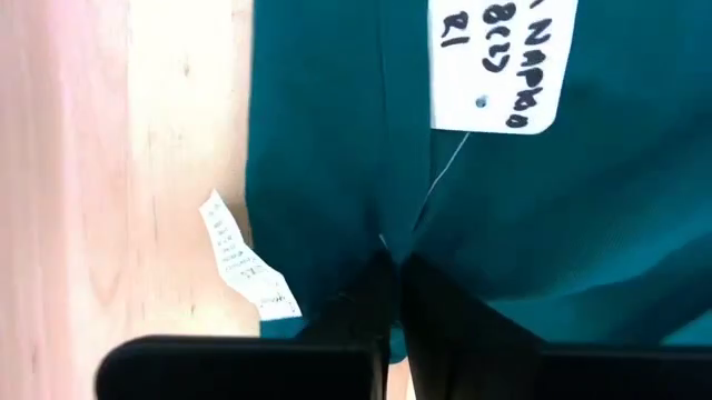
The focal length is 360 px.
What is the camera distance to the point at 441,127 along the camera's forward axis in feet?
0.327

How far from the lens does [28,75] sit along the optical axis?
108mm

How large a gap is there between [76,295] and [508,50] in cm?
15.4

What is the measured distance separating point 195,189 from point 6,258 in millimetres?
69

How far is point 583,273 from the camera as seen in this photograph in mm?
101

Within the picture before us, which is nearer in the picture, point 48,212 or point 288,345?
point 288,345

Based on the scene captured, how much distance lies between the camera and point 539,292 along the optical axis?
0.102 metres

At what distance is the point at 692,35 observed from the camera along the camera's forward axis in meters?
0.090

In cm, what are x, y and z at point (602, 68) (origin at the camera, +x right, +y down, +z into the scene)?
(6.3, -3.5, 9.3)

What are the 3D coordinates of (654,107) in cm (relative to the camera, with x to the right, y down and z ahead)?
(7.7, -2.5, 9.3)

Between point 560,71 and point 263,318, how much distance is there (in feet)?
0.367

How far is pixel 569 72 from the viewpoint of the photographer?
0.094m

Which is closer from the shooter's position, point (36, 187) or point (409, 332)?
point (409, 332)

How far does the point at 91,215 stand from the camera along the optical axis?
0.115 metres

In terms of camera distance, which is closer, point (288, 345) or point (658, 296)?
point (288, 345)

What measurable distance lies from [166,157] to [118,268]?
0.041m

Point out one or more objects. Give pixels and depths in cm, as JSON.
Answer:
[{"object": "small white label", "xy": [247, 267], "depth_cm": 11.2}, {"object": "white written tag", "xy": [495, 60], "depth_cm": 9.4}]

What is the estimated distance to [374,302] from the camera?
2.79 inches
